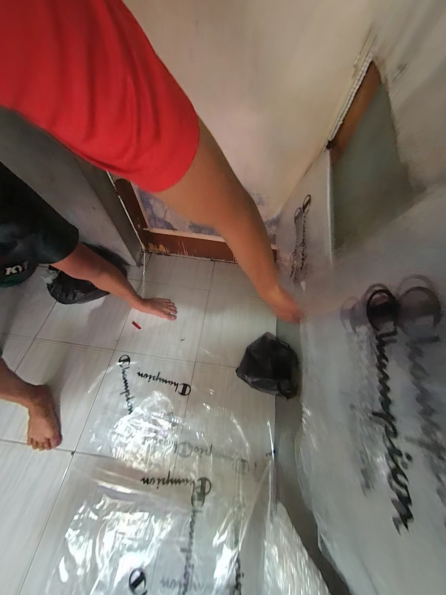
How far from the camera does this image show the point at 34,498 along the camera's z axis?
0.678 m

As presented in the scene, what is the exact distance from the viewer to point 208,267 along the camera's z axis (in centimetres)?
115.0

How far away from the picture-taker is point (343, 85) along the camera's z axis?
463mm

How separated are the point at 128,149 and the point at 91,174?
87.7cm

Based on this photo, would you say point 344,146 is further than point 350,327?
Yes

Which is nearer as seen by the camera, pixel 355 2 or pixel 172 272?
pixel 355 2

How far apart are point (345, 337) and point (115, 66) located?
0.415 meters

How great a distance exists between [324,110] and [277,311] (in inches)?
22.25

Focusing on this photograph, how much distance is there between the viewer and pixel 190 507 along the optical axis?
0.665 meters

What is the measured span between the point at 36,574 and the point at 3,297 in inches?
42.74

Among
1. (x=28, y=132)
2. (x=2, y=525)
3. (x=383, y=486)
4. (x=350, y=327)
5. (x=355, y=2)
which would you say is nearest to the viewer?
(x=383, y=486)

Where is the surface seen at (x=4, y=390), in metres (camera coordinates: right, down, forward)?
(-0.687, 0.293, 0.599)

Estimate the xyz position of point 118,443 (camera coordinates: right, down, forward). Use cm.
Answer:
(-41.0, 57.1, 74.4)

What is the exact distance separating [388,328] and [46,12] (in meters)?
0.384

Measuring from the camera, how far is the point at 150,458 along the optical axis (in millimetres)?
726

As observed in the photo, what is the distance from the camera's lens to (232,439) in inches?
30.31

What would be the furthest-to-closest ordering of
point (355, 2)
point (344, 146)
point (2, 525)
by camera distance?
point (2, 525) > point (344, 146) > point (355, 2)

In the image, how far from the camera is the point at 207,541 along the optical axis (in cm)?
63.9

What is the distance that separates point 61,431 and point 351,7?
4.722 feet

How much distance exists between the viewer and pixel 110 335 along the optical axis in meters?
0.941

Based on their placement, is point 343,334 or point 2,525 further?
point 2,525

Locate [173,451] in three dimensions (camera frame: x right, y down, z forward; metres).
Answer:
(-0.192, 0.600, 0.741)

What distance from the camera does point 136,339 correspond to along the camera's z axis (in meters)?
0.939
